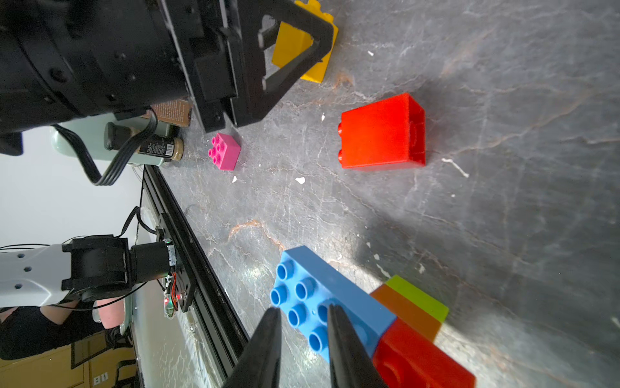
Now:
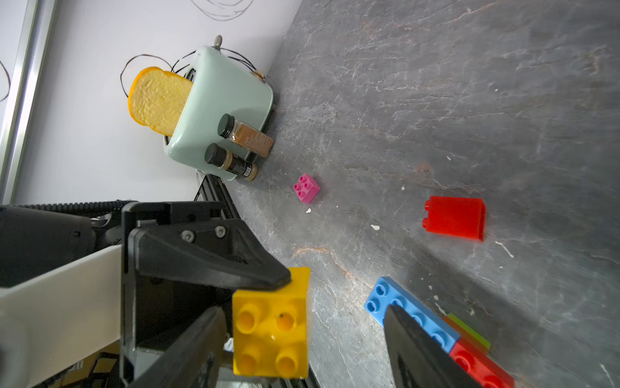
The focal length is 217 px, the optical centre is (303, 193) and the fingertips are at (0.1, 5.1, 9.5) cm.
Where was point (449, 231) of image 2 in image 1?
[372, 160]
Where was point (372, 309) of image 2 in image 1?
[277, 300]
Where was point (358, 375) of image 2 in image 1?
[307, 366]
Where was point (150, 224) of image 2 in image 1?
out of view
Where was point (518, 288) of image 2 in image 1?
[478, 221]
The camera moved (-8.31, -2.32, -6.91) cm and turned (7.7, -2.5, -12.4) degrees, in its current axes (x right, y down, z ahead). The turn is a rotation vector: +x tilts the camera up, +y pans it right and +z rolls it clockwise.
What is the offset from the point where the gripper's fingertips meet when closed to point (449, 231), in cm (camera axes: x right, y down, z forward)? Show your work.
In image 1: (372, 160)
Lens distortion: small
With the camera's turn undone = (372, 160) rotated by (-7.7, 2.5, 12.4) degrees = (384, 206)
Disparity in x = 384 - 449 = -65 px
Pixels from centre = 384 - 303 = 81 px
Depth = (focal length * move right - pixels from centre * move ahead) / disparity = (217 * (-8.31) - 81 * (-6.91)) / (-65) = (-1803.27 - (-559.71)) / (-65) = -1243.56 / (-65) = 19.1 cm
Right of the camera ~ 12.9 cm
Down from the camera ~ 3.2 cm
From the fingertips = (right, down, depth) - fingertips = (12.9, 3.2, 19.1) - (0.1, 5.1, 9.5) = (12.8, -1.9, 9.6) cm
Between the fingers? no
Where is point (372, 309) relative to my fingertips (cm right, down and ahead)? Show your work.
In image 1: (277, 300)
Lens distortion: small
With the camera's turn undone = (277, 300) rotated by (-7.7, 2.5, 12.4) degrees = (258, 330)
Disparity in x = 258 - 372 = -114 px
Pixels from centre = 258 - 303 = -45 px
Depth = (focal length * move right - pixels from centre * move ahead) / disparity = (217 * (-8.31) - (-45) * (-6.91)) / (-114) = (-1803.27 - 310.95) / (-114) = -2114.22 / (-114) = 18.5 cm
Right of the camera ~ 5.9 cm
Down from the camera ~ 9.2 cm
From the fingertips = (right, down, depth) - fingertips = (5.9, 9.2, 18.5) - (0.1, 5.1, 9.5) = (5.8, 4.1, 9.0) cm
Between the fingers? no
